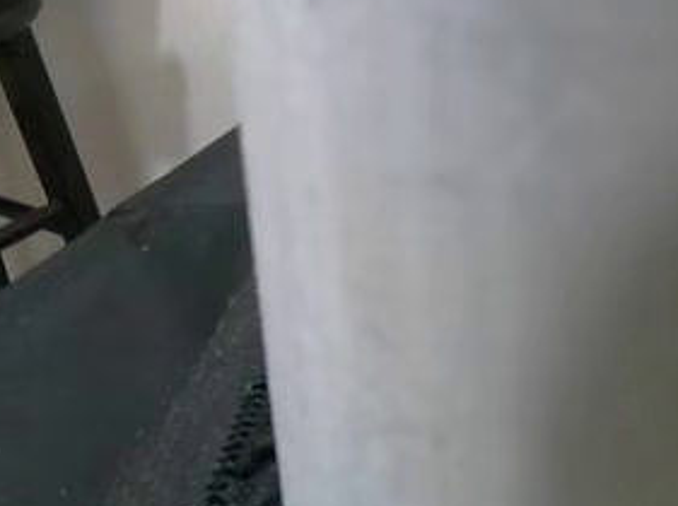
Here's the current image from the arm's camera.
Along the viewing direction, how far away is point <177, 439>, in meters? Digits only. 0.072
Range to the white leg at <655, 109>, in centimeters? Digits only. 4.4
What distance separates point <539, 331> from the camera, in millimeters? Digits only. 51
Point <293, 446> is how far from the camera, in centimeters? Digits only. 6.3
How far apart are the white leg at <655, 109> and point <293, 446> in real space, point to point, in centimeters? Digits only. 3.2
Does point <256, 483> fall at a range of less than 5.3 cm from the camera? no
